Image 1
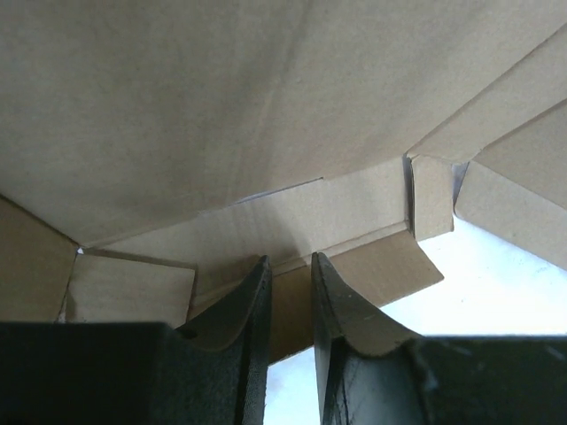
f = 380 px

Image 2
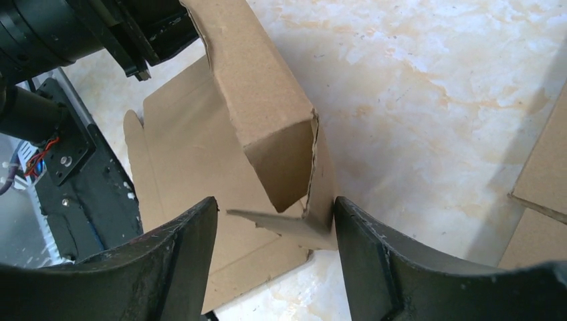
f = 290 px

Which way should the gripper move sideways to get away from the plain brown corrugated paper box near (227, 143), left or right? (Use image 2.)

Right.

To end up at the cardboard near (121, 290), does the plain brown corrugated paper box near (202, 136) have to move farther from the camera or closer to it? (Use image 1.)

Farther.

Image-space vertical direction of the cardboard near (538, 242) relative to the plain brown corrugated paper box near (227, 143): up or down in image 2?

Down.

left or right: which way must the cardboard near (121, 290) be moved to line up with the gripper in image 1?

Right.

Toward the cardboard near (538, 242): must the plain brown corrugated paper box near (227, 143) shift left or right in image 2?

Right.

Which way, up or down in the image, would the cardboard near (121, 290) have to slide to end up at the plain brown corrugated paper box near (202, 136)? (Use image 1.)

Up.

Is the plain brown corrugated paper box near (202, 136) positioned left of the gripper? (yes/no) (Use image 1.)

Yes.

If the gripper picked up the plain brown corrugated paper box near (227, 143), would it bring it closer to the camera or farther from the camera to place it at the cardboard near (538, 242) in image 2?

Closer.

